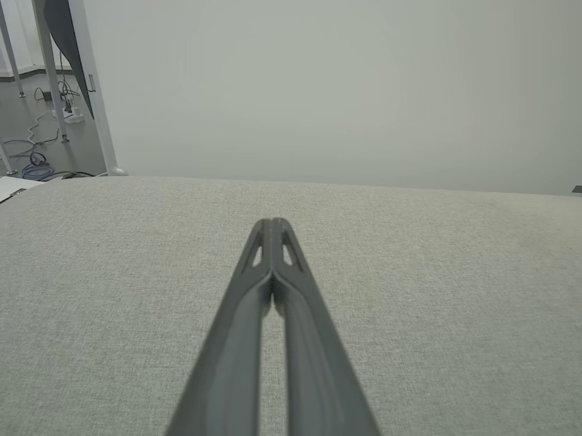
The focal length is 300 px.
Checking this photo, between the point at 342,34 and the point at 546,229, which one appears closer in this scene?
the point at 546,229

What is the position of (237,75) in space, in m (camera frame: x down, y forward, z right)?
(-0.286, 0.572, -0.105)

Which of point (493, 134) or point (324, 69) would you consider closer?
point (324, 69)

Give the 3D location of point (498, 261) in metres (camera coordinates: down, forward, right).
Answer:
(0.047, 0.345, 0.227)

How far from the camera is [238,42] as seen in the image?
53.7 centimetres

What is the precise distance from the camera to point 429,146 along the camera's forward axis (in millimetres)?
689

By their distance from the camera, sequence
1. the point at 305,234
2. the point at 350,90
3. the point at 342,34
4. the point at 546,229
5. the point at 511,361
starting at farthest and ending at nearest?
the point at 350,90
the point at 342,34
the point at 546,229
the point at 305,234
the point at 511,361

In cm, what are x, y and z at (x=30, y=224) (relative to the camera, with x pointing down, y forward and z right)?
(0.9, 31.5, -30.8)

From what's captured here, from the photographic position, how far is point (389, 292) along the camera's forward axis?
11.28 inches

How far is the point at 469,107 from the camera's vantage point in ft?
2.104

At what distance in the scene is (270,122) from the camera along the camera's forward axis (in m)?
0.635

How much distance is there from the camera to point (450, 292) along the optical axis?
297 mm

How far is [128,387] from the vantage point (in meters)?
0.193

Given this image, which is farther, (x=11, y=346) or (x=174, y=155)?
(x=174, y=155)

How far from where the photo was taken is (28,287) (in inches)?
9.54

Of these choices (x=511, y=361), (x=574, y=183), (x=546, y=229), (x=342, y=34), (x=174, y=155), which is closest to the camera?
(x=511, y=361)

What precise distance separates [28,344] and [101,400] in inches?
3.15

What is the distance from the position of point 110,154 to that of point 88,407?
0.630 m

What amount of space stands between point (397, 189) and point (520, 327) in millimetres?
264

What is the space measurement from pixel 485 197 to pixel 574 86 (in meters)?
0.379

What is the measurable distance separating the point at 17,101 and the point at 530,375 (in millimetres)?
2771

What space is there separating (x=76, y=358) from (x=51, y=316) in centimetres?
5.1

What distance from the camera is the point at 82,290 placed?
0.810ft
